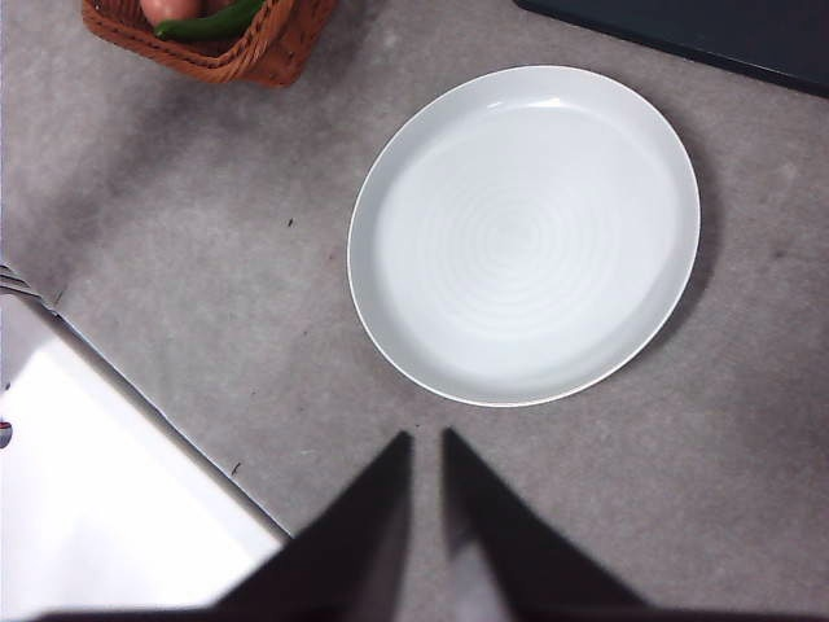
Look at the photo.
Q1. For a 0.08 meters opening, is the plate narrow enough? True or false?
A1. false

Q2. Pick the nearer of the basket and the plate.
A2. plate

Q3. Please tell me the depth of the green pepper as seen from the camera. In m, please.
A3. 0.396

